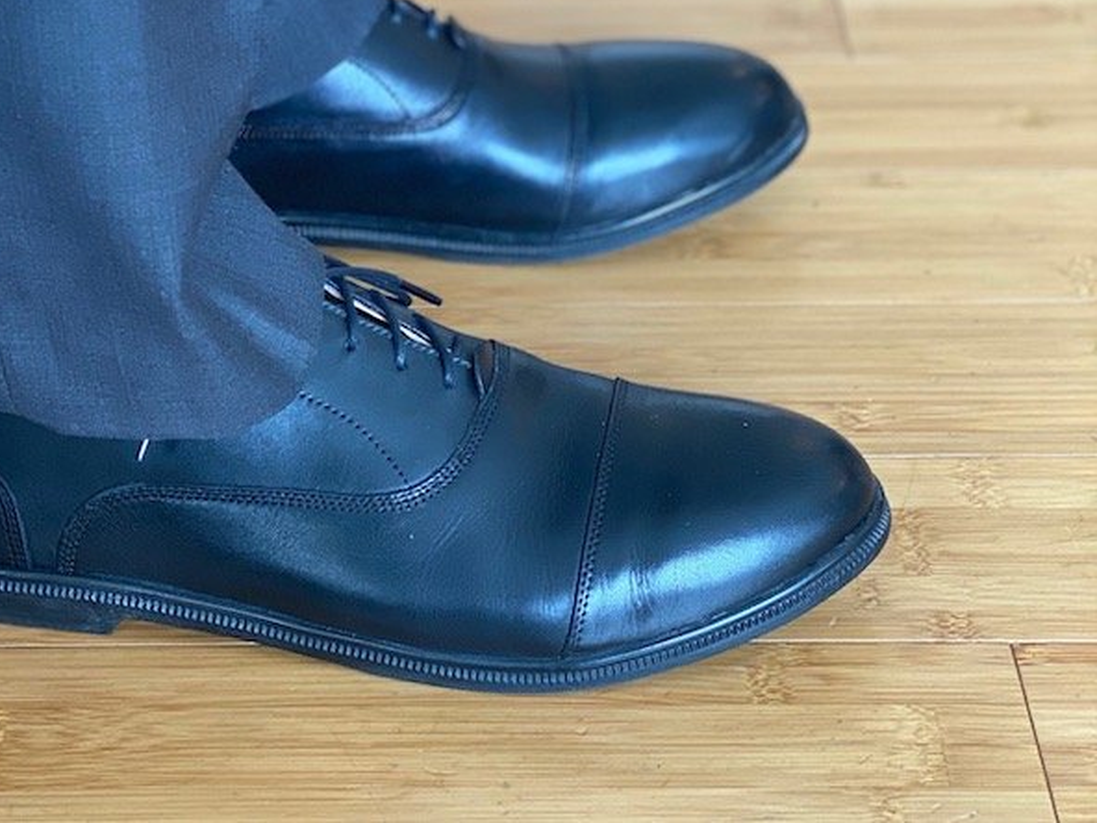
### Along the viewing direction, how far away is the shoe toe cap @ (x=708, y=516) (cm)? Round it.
I'd say 80 centimeters.

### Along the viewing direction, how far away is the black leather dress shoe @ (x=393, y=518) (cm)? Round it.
I'd say 80 centimeters.

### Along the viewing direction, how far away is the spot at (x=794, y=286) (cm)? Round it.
I'd say 100 centimeters.

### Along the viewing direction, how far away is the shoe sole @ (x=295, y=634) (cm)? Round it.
I'd say 82 centimeters.

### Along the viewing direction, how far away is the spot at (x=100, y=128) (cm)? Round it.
I'd say 71 centimeters.

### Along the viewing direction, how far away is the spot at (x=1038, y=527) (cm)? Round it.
I'd say 87 centimeters.

